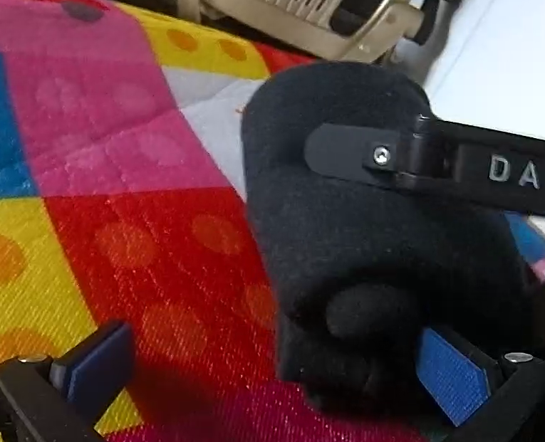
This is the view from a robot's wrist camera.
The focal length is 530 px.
### Find the depth of the spot at x=537, y=1. Use centimetres. Use a full sentence.
In camera coordinates, the spot at x=537, y=1 has a depth of 68.7 cm.

### Which is farther from the spot the photo was taken from, the spot at x=87, y=212 or the rolled black garment near x=362, y=230? Use a full sentence.
Looking at the spot at x=87, y=212 and the rolled black garment near x=362, y=230, the one further back is the spot at x=87, y=212.

### How far is it from the spot at x=310, y=33 over to the rolled black garment near x=362, y=230? Use centimetres. Use a full sentence.
The 3D distance between the spot at x=310, y=33 and the rolled black garment near x=362, y=230 comes to 81.0 cm.

### Is the spot at x=101, y=100 at less than 40 cm from the camera?
Yep

### what is distance of the spot at x=78, y=384 to the camera
Use centimetres. Use a full sentence.
Along the camera's viewing axis, the spot at x=78, y=384 is 10.0 cm out.

### Can you tell how far the spot at x=313, y=253 is from the camera? Use centimetres. Use a full sentence.
Seen from the camera, the spot at x=313, y=253 lies at a depth of 14.8 cm.

### Less than 4 cm between the lens and the spot at x=514, y=420?
Nope

### Based on this photo, what's the distance between the spot at x=101, y=100 and the spot at x=87, y=212? Use centimetres. Use a full sentence.
The segment joining the spot at x=101, y=100 and the spot at x=87, y=212 has a length of 7.6 cm.

